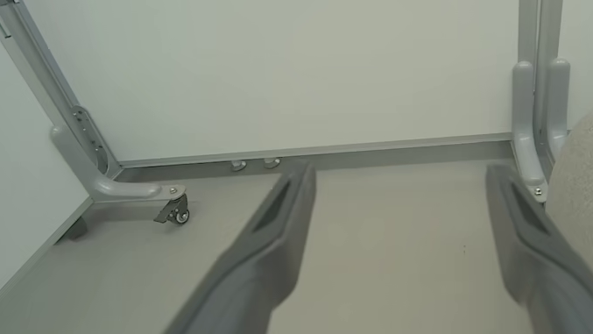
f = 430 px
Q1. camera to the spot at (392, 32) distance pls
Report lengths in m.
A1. Approx. 0.771 m

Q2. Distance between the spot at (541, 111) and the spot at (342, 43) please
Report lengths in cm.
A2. Approx. 41.4 cm

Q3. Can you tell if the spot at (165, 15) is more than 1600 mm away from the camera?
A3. No

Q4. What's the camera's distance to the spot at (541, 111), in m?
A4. Approx. 0.763 m

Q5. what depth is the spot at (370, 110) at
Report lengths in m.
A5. Approx. 0.881 m

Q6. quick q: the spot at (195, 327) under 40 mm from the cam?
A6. No

